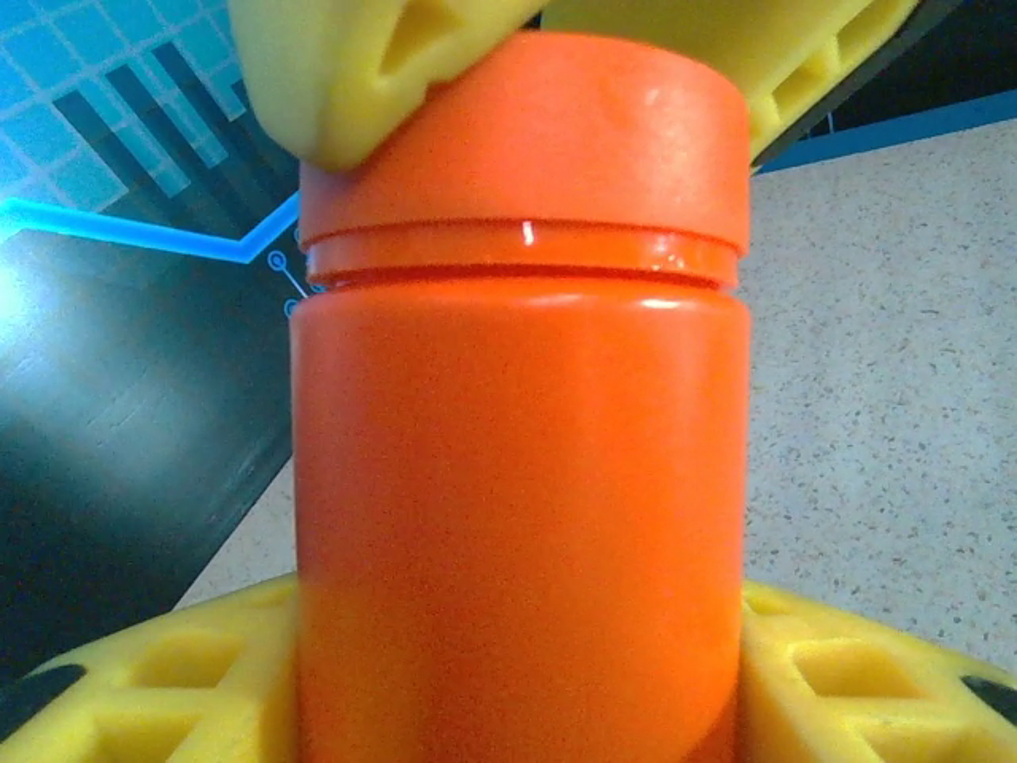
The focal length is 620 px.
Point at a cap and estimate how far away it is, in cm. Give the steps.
Location: (523, 135)
Edges: (524, 223), (527, 35)
Span in pixels = sqrt((527 - 524)^2 + (223 - 35)^2) = 188 px
Physical span: about 1.5 cm
Depth = focal length * physical span / span in pixels = 620 * 1.5 / 188 = 4.9 cm
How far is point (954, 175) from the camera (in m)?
0.40
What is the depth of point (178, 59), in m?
0.46
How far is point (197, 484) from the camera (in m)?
0.46
